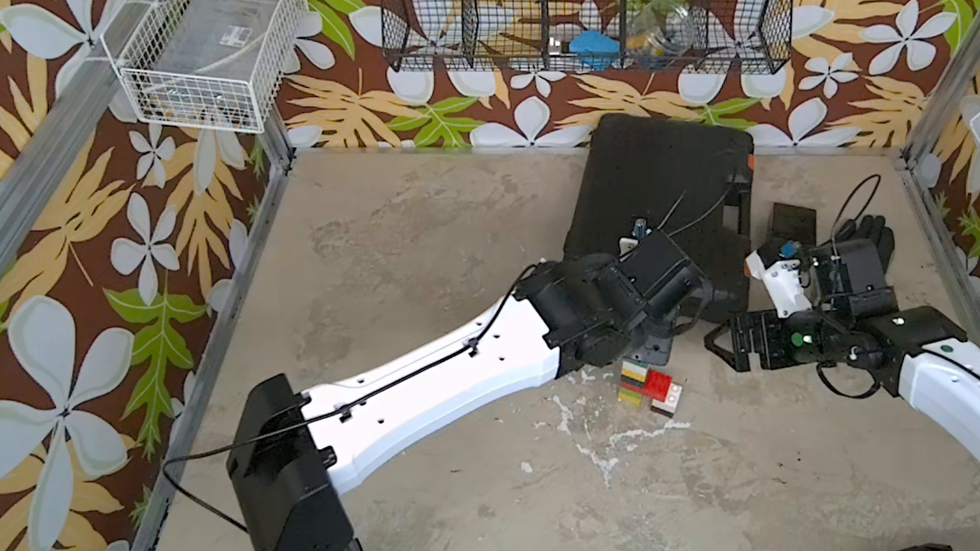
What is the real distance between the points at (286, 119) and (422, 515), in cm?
74.8
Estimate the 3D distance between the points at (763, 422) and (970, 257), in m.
0.505
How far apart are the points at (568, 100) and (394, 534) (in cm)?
73.5
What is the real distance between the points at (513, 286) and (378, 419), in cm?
13.6
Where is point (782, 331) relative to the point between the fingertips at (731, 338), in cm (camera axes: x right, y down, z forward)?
3.2, -2.6, -10.0
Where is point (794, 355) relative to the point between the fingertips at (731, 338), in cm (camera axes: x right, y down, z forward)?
4.3, -0.1, -10.7
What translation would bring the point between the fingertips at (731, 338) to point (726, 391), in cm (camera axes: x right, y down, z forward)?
1.6, 9.1, 9.3
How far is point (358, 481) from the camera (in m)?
0.443
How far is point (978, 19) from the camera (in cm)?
104.0
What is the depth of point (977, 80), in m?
1.098
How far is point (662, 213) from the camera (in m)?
1.040
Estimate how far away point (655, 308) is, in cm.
57.4
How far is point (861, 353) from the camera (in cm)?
61.6
